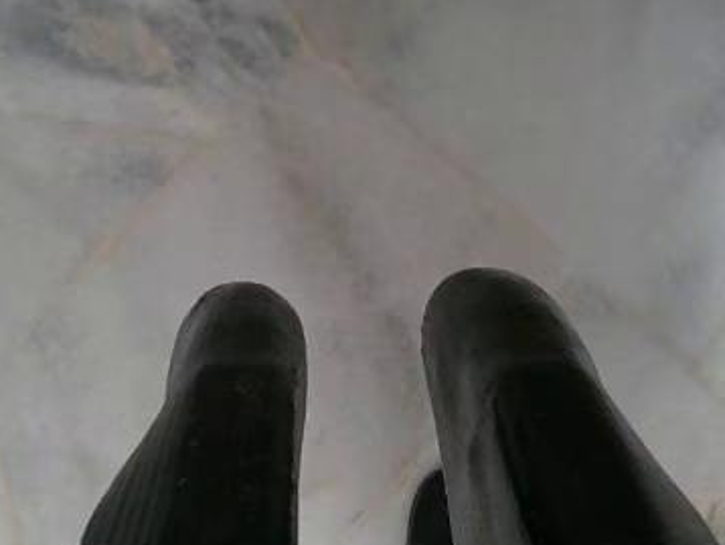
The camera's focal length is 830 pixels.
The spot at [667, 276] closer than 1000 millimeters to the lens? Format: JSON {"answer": true}
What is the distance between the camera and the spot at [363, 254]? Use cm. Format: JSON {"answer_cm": 67.4}
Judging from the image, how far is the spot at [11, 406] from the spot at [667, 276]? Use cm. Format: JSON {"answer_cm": 53.8}
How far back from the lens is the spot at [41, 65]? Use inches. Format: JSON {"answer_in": 28.1}
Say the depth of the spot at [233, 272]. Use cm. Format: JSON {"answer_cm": 67.4}
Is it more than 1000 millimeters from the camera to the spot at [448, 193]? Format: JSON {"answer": false}
